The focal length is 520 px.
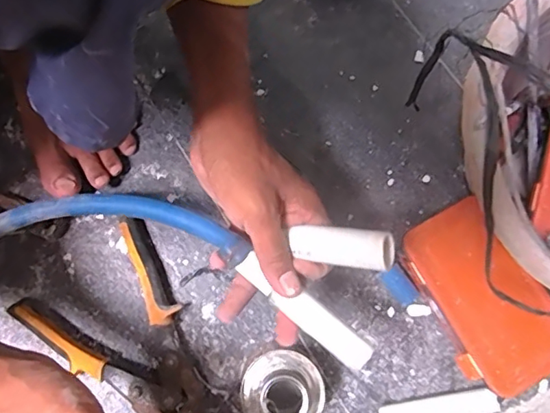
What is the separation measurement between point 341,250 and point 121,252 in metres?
0.234

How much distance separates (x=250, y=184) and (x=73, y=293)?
24.0cm

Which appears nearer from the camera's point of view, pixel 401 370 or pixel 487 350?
pixel 487 350

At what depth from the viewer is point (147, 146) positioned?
51.0 centimetres

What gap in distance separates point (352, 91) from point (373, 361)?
257 millimetres

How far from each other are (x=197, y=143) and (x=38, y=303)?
23.8 centimetres

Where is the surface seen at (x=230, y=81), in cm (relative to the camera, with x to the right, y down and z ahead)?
(-3.2, -9.0, 36.2)

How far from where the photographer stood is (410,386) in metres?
0.483

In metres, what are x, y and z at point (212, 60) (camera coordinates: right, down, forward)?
(-0.045, -0.105, 0.359)

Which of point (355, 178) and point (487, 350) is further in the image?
point (355, 178)

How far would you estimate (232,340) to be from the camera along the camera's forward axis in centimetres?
48.7

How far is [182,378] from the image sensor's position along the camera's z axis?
469mm

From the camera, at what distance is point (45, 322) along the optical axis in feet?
1.534

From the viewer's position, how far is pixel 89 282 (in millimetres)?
492

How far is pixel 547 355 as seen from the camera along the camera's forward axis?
0.419 m

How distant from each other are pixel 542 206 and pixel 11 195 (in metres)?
0.464

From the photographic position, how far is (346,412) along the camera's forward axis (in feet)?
1.579

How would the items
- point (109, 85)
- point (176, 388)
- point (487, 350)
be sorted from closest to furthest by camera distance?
point (109, 85) < point (487, 350) < point (176, 388)

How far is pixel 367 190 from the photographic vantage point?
0.505m

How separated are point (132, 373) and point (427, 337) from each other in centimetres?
26.7

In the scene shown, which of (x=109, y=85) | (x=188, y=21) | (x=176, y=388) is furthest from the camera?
(x=176, y=388)

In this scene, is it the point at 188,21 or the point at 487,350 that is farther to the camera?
the point at 487,350

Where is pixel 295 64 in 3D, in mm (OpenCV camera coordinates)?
(21, -147, 524)
